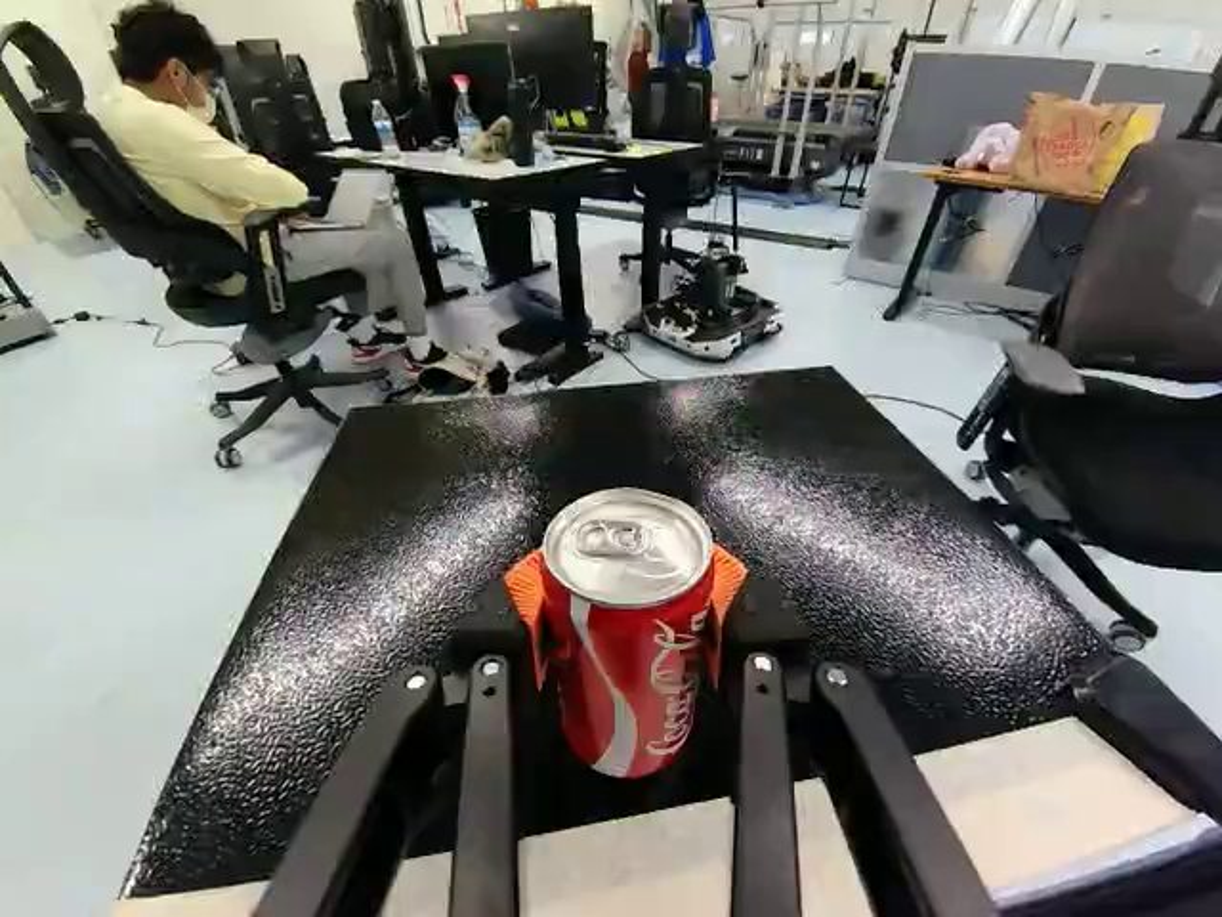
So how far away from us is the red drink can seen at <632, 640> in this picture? About 13.4 cm from the camera.
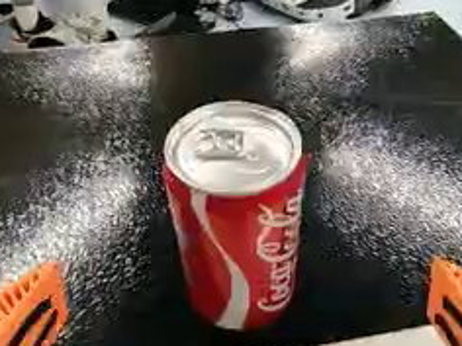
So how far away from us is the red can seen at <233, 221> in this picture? About 17.4 cm from the camera.
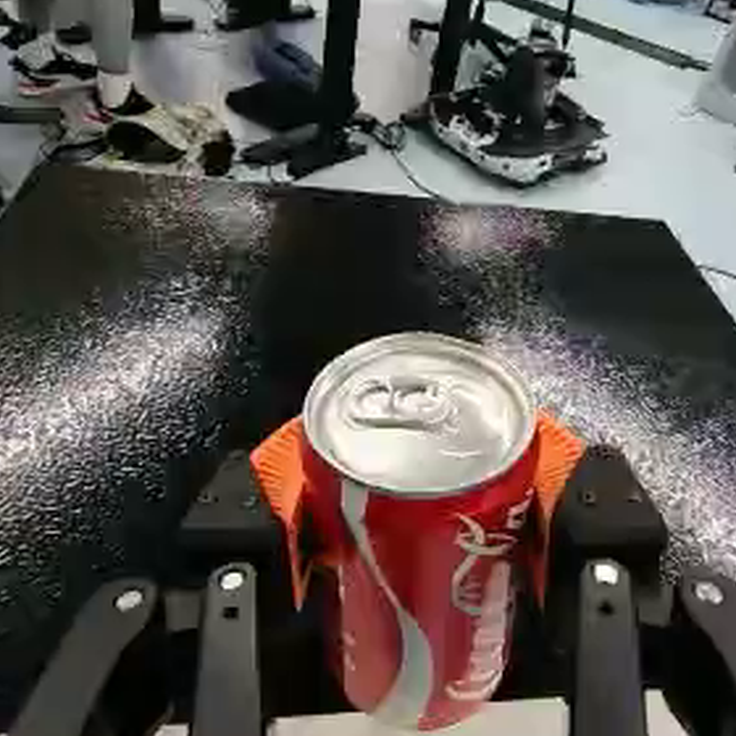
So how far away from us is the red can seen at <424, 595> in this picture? About 14.2 cm from the camera.
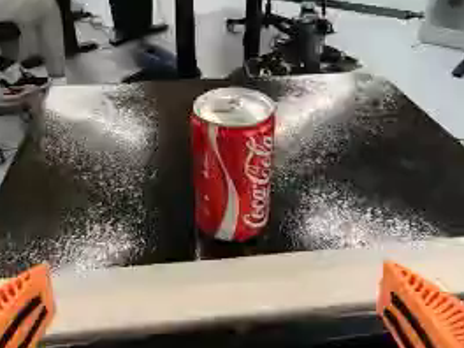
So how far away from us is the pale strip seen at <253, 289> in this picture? About 27.5 cm from the camera.
